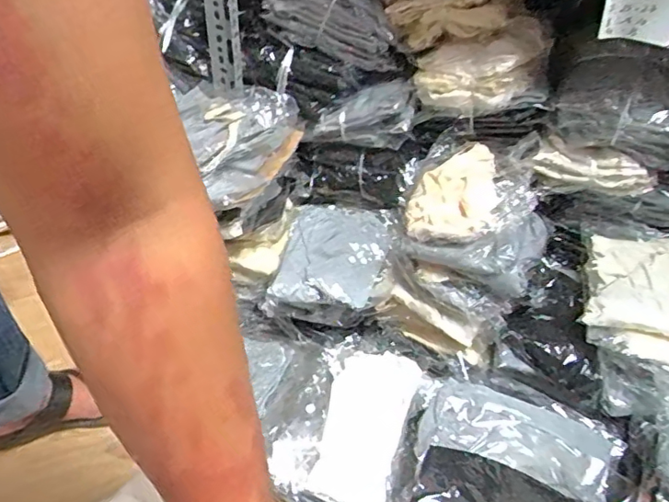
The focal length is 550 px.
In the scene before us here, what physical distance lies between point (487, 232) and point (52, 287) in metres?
0.613

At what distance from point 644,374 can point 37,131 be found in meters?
0.817

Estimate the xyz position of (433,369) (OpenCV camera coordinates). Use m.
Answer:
(0.165, 0.196, 0.895)

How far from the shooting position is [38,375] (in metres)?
0.807

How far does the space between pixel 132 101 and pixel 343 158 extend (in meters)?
0.825

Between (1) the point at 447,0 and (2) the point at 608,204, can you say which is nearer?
(1) the point at 447,0

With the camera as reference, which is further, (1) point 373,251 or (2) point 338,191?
(2) point 338,191

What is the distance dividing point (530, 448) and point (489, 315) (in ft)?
0.674

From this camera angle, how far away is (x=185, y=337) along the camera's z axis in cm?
25.2

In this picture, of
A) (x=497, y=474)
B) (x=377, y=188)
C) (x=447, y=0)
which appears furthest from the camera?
(x=377, y=188)

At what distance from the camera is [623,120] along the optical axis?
32.80 inches

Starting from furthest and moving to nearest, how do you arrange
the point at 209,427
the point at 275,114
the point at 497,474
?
the point at 275,114 → the point at 497,474 → the point at 209,427

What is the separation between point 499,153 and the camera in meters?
0.923

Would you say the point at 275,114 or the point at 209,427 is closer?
the point at 209,427

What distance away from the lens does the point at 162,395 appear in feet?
0.857

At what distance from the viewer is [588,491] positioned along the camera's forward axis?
2.256 feet

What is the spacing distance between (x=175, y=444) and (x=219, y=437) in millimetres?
21

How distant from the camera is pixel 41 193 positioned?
0.218m

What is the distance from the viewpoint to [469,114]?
0.913m

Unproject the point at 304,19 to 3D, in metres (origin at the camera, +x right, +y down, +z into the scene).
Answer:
(-0.051, -0.397, 0.949)

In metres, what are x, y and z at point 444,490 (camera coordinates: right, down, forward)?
(0.141, 0.308, 0.690)

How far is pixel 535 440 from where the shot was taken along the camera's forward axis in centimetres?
72.5

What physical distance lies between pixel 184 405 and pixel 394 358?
2.086 feet
